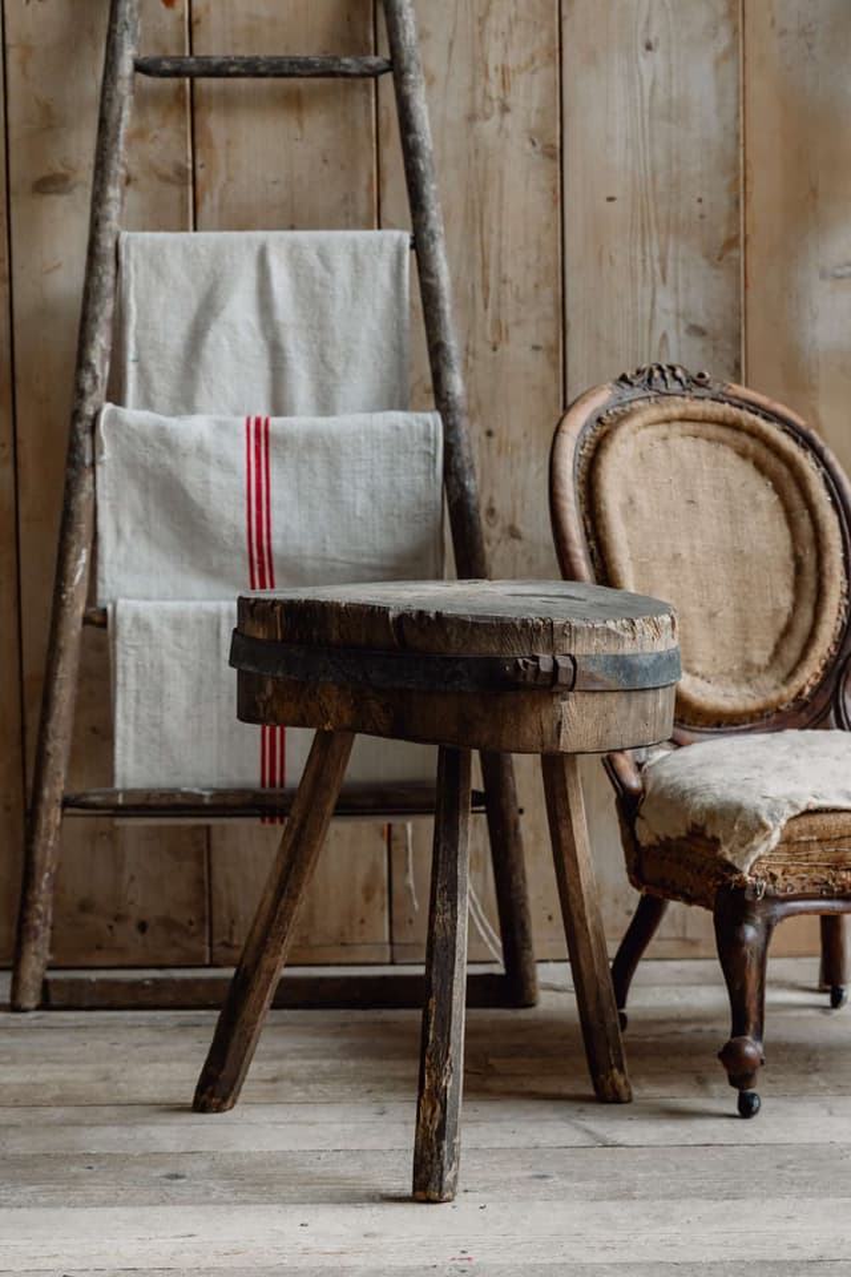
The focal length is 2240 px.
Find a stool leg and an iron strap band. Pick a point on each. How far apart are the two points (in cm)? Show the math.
Stool leg: at (446, 989), depth ≈ 238.8 cm
Iron strap band: at (454, 669), depth ≈ 229.0 cm
Difference in the image plane ≈ 34.2 cm
Depth difference = 238.8 - 229.0 = 9.8 cm
Total distance = √(difference in the image plane² + depth difference²) = √(34.2² + 9.8²) = 35.6 cm
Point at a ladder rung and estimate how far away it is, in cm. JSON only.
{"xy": [254, 804], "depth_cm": 292.1}
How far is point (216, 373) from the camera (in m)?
3.02
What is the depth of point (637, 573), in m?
2.92
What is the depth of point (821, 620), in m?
2.92
